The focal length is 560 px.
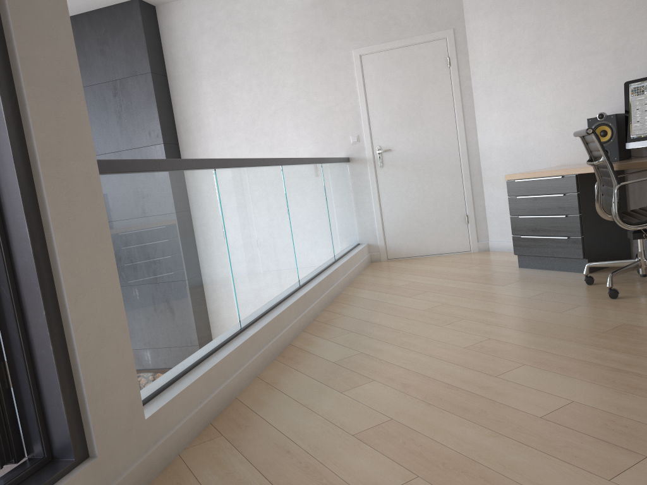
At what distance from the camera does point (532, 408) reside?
202 cm

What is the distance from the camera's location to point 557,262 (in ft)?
13.6

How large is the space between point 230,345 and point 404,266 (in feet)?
9.38

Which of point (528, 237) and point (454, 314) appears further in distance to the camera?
point (528, 237)

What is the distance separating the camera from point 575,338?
8.80 ft

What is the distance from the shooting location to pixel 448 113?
212 inches

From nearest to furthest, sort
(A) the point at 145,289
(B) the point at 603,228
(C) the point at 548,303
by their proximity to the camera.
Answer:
(A) the point at 145,289 → (C) the point at 548,303 → (B) the point at 603,228

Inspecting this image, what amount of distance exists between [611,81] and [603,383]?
2.82m

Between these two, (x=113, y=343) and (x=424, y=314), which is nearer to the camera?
(x=113, y=343)

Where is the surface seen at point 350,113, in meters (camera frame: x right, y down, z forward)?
(0.27, -1.30, 5.63)

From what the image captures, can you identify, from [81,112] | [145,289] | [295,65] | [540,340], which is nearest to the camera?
[81,112]

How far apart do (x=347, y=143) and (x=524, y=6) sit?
2.00m

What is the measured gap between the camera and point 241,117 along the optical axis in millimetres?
5938

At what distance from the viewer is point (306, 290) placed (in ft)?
12.3

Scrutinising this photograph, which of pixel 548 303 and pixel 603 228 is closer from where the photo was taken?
pixel 548 303

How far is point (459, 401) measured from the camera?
2162 mm

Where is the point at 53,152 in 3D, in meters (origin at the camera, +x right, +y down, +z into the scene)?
(-0.79, -0.26, 1.63)

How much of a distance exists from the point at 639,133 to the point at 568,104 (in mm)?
751

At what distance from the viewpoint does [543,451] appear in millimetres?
1726

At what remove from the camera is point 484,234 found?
17.9 feet

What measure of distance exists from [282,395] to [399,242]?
3.40 meters

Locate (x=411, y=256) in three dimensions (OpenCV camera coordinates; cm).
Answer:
(89, 14, 567)

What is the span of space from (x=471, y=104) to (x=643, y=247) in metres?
2.42
